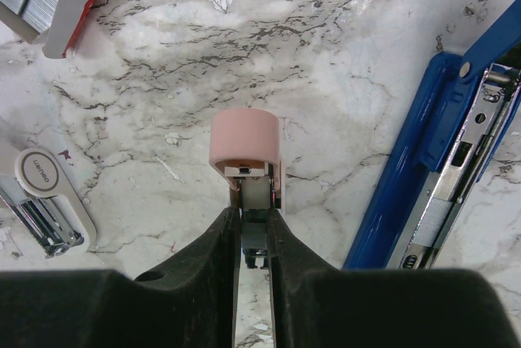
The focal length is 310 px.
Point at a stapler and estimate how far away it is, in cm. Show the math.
Location: (18, 177)
Endpoints: (9, 208), (51, 155)
Apparent size = √((51 - 9)² + (208 - 155)²) = 68 px
True size ≈ 3.3 cm
Distance from the camera = focal length · true size / apparent size = 310 · 3.3 / 68 = 15.0 cm
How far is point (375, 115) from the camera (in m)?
0.151
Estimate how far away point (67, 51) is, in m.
0.149
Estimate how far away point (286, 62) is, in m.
0.145
